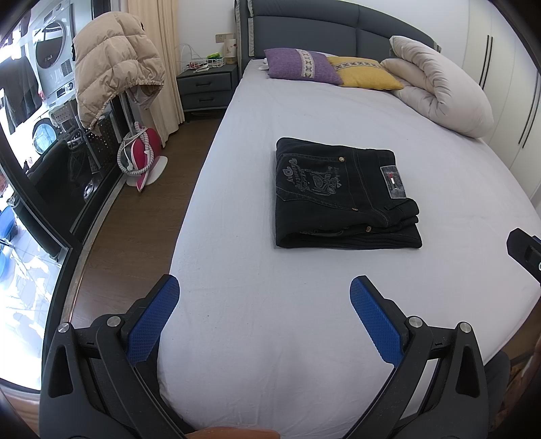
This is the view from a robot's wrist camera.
What distance separates the point at 97,162 from the point at 195,247 (cm)?
Answer: 129.4 cm
Compare the depth of the point at 195,247 and the point at 233,60; which is closer to the camera?
Answer: the point at 195,247
More than 3.3 cm between the camera and the point at 373,313? Answer yes or no.
Answer: yes
Judging by depth only, is the point at 269,159 nearer to the viewer than the point at 97,162? Answer yes or no.
Answer: yes
How far back from the lens is the point at 108,127 (cm)?
Answer: 104.8 cm
